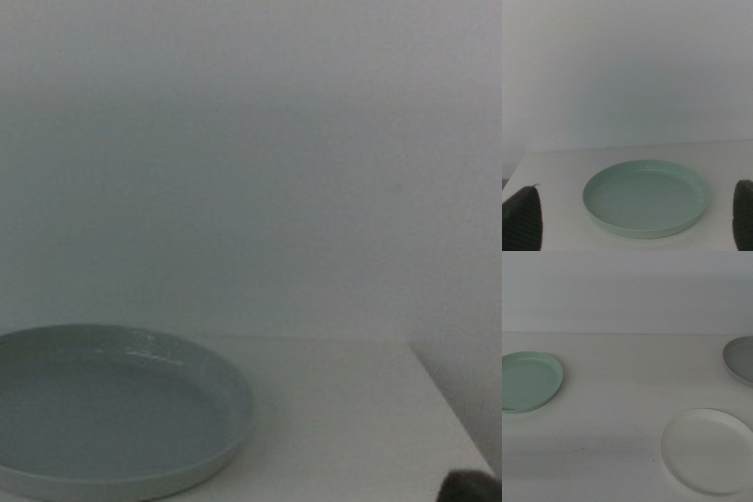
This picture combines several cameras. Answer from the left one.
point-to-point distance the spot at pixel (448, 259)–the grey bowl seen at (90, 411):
27 cm
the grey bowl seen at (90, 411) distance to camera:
54 cm
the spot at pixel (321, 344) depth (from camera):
68 cm
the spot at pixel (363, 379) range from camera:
63 cm
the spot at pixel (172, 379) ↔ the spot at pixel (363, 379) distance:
13 cm
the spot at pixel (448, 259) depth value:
67 cm
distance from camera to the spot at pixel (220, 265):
65 cm
